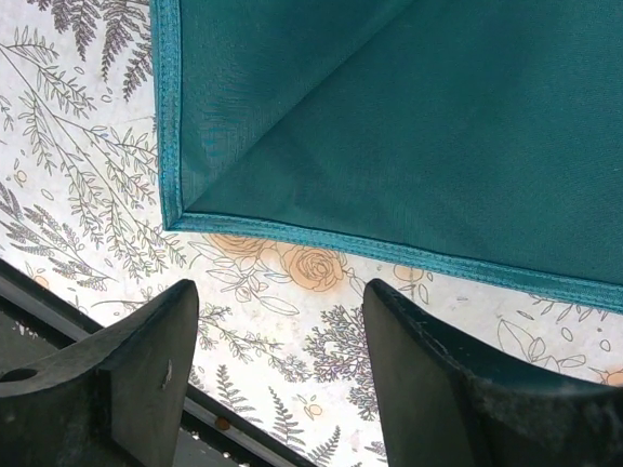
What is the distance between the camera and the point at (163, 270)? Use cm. Roughly 23.9 centimetres from the viewpoint.
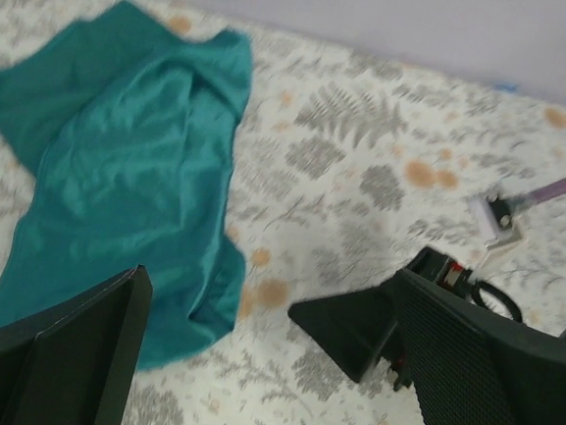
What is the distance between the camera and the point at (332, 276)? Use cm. Roughly 44.7 centimetres from the viewpoint.
